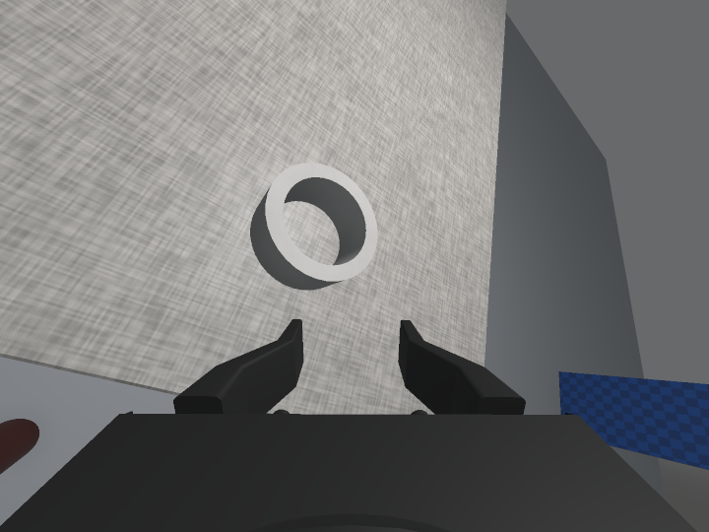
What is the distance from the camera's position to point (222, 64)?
25.2 centimetres

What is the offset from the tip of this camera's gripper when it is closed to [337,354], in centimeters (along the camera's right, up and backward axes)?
(-1.5, -4.8, -12.7)

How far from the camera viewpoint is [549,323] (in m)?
2.14

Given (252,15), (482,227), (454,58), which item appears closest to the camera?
(252,15)

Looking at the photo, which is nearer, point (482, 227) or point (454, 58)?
point (482, 227)

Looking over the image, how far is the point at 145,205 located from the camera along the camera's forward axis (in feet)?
0.64

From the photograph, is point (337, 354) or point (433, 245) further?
point (433, 245)

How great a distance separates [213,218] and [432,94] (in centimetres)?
42.1

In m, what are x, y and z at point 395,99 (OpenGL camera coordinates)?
(0.059, 0.241, -0.389)

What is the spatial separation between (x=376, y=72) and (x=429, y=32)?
0.22m

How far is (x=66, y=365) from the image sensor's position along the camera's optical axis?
156 mm

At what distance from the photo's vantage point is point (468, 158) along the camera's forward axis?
468 millimetres

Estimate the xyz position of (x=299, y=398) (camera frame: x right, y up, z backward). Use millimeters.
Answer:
(-46, -110, -224)

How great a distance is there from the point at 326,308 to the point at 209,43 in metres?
0.27

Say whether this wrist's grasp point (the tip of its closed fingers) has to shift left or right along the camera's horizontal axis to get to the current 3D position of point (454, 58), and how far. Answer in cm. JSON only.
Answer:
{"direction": "right", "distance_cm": 19.7}

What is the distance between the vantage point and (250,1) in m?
0.29

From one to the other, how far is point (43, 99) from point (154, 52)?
0.09 metres

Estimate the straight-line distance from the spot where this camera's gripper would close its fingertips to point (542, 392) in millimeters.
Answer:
2314

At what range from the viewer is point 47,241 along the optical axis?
6.43 inches

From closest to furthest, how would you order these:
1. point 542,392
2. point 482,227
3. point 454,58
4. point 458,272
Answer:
1. point 458,272
2. point 482,227
3. point 454,58
4. point 542,392

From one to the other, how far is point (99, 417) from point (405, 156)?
94.9 cm

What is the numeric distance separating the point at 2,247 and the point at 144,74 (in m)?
0.16

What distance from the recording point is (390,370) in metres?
0.28

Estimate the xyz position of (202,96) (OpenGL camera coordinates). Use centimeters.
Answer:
(-13.3, 14.9, -23.5)

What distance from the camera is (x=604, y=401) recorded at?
1770mm

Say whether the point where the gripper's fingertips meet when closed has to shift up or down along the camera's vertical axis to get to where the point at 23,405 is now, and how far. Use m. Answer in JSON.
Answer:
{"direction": "down", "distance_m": 0.287}
